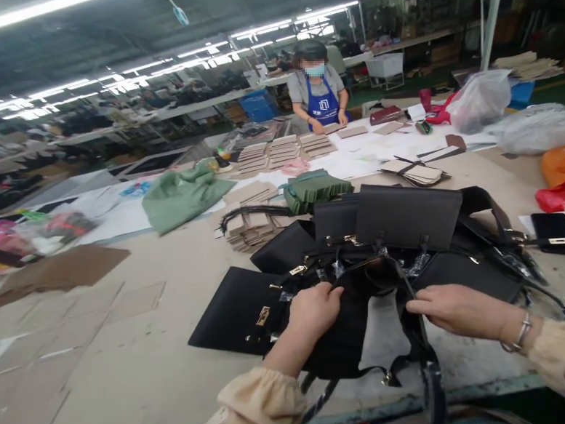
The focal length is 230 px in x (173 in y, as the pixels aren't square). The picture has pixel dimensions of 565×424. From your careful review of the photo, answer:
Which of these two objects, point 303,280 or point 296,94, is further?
point 296,94

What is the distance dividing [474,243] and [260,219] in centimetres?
63.9

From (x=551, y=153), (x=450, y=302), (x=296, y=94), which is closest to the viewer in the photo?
(x=450, y=302)

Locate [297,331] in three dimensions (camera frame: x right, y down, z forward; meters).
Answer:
(0.026, 0.215, 0.327)

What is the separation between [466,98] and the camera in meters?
0.831

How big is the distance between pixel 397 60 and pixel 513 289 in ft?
15.155

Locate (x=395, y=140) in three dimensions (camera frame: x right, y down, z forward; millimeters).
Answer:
(629, -537, 1120)

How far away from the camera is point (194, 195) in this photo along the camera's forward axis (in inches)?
52.65

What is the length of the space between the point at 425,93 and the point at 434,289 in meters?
1.555

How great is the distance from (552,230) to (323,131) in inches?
55.75

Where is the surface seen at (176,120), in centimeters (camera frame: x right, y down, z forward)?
(-245.0, -301.1, 618.9)

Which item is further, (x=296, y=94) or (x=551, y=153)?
(x=296, y=94)

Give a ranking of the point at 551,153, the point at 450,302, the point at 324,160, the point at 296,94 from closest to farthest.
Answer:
the point at 450,302, the point at 551,153, the point at 324,160, the point at 296,94

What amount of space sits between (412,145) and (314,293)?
1099 millimetres

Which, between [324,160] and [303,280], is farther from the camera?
[324,160]

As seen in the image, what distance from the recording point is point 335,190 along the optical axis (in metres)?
0.853

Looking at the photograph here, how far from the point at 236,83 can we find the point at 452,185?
5.049 metres

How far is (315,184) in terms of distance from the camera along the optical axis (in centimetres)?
85.3

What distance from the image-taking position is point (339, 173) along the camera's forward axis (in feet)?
3.517

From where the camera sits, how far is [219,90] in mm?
4398

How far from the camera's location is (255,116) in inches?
159.36

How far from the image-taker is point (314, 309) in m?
0.344

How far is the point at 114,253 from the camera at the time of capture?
4.233ft
